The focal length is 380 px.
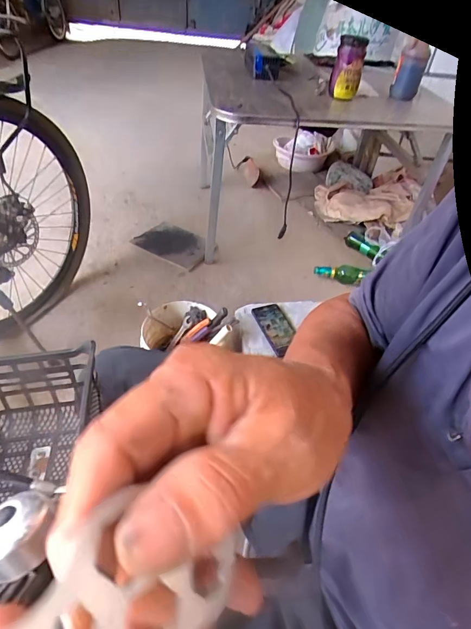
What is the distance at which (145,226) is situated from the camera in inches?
64.89

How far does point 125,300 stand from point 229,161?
107.0cm

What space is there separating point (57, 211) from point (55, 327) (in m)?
0.35

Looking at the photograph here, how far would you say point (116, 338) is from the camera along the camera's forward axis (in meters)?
1.07

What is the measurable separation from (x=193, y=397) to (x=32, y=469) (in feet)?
1.43

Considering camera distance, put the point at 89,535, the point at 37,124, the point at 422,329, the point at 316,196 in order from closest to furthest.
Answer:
the point at 89,535 → the point at 422,329 → the point at 37,124 → the point at 316,196

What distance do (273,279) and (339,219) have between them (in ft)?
1.41

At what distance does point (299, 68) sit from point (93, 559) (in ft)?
4.92

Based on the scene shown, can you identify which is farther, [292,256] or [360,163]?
[360,163]

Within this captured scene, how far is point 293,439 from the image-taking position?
124 millimetres

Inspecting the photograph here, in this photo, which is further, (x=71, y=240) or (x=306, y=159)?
(x=306, y=159)

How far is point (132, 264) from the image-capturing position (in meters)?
1.46

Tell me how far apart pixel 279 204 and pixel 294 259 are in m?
0.32

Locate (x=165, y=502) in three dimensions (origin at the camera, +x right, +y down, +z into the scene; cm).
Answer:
(-1.9, 5.0, 10.2)

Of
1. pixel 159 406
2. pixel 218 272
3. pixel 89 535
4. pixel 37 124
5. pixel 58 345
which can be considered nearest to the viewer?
pixel 89 535

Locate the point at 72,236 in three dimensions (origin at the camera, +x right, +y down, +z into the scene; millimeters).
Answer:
(-536, -259, 1269)

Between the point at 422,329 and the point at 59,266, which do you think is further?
the point at 59,266

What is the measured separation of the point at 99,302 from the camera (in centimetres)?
127.9

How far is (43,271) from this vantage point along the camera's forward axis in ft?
4.09

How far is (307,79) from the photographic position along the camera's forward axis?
4.053ft

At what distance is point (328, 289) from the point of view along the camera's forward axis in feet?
4.78

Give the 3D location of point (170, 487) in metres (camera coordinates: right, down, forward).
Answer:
(-0.018, 0.047, 0.105)

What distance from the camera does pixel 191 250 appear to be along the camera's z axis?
5.041ft
